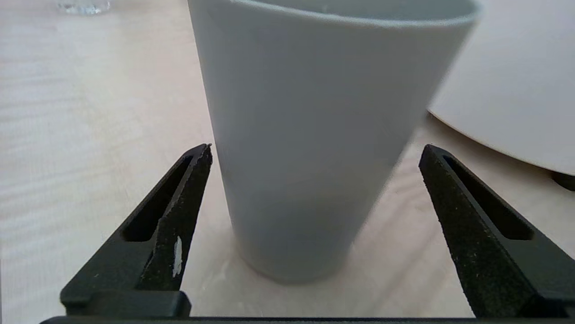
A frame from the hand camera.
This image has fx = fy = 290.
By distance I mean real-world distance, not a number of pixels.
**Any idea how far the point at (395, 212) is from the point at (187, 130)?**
0.161 m

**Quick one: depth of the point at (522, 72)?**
0.180 m

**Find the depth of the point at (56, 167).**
0.187 m

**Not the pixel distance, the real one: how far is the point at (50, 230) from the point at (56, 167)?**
0.055 m

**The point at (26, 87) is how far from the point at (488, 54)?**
0.369 m

